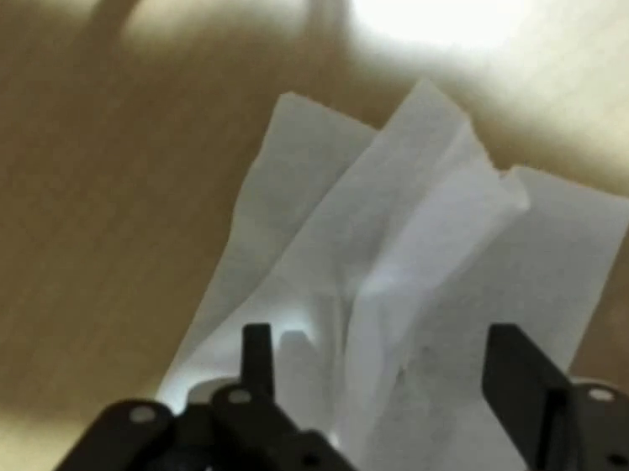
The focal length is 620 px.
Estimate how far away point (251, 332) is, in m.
0.16
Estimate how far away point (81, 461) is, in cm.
10.3
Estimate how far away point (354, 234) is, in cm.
20.0
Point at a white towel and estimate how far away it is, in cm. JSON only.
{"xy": [395, 251], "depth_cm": 19.8}
